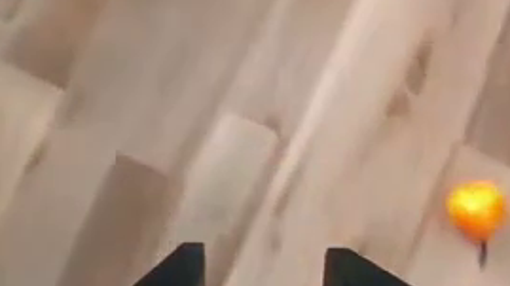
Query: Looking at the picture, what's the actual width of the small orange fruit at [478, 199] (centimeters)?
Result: 3 cm.
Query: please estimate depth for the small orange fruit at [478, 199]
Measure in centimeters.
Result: 34 cm.
